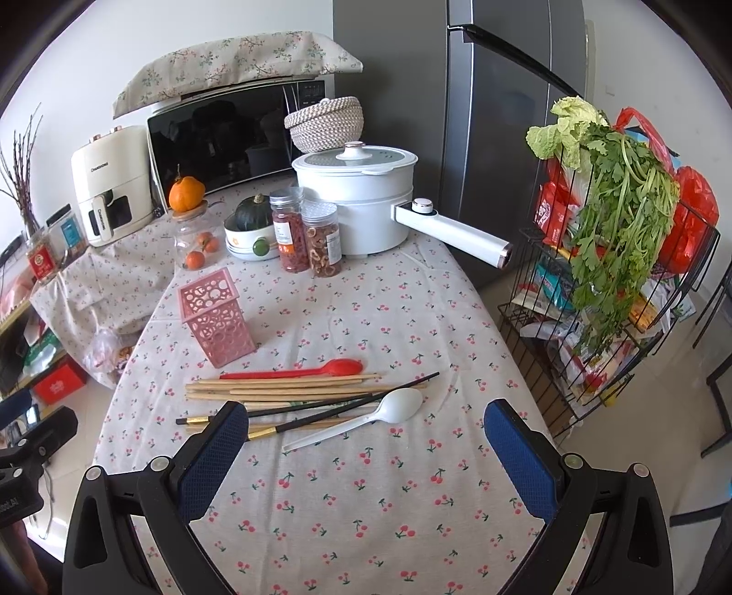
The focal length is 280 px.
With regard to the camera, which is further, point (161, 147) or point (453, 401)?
point (161, 147)

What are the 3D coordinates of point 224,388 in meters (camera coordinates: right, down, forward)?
(-0.181, 0.084, 0.315)

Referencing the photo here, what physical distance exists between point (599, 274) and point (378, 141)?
0.731 meters

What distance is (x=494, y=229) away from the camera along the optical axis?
742 mm

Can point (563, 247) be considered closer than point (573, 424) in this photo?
Yes

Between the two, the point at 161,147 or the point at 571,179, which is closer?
the point at 571,179

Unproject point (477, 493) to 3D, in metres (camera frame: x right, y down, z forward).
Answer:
(0.104, 0.163, 0.218)

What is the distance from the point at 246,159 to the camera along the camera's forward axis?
0.556 meters

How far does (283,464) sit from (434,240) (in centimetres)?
50.0

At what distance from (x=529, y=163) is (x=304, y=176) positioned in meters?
0.687

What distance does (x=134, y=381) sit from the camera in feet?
1.029

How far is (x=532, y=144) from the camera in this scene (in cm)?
28.3

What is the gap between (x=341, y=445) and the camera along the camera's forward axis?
0.889 feet

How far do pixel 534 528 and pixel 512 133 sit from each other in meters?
0.813

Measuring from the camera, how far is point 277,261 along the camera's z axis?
1.715 feet

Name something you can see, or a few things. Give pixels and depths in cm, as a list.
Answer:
- holder [215, 316]: 29.5 cm
- spoon [366, 419]: 28.8 cm

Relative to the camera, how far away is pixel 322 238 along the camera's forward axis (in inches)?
16.82

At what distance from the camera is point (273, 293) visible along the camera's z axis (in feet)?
1.485
